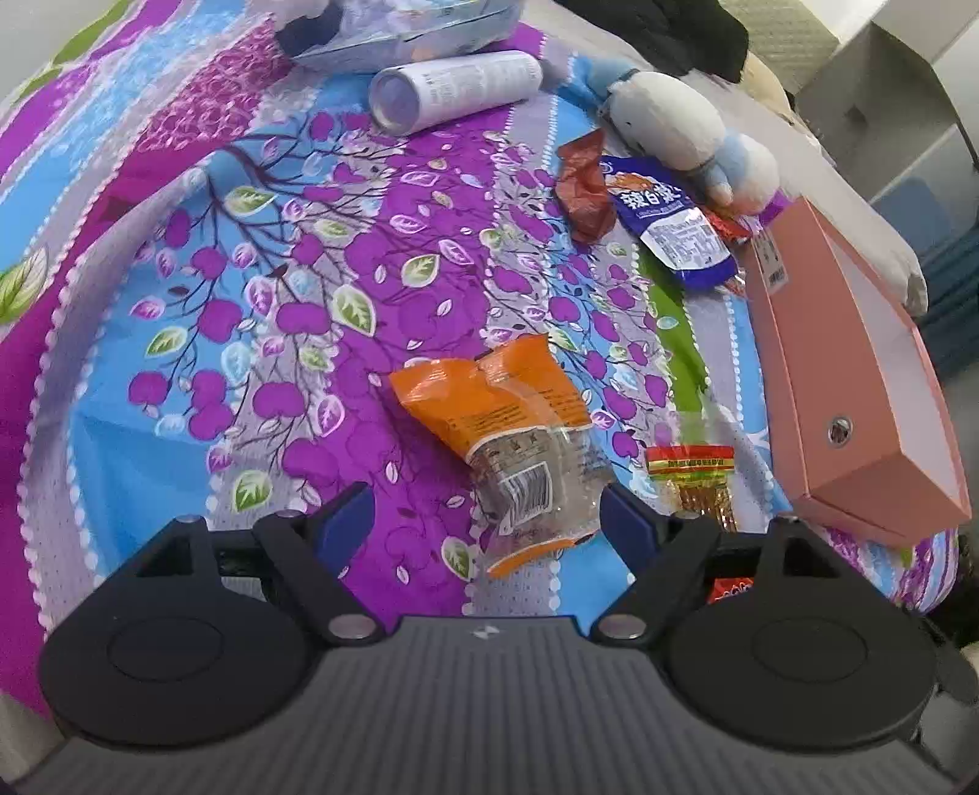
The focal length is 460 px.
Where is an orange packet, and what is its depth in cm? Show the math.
Location: (508, 412)
Edges: (470, 360), (566, 547)
Span in pixels = √((566 − 470)² + (547 − 360)²) = 210 px
Actual span ≈ 9.9 cm
Distance from the camera = focal length × actual span ÷ span in pixels = 460 × 9.9 ÷ 210 = 21.7 cm
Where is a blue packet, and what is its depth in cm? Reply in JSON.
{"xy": [654, 208], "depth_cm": 39.2}
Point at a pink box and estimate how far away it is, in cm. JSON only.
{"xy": [864, 448], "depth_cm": 24.4}
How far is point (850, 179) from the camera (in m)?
1.50
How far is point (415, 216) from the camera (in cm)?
26.8
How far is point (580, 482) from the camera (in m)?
0.20
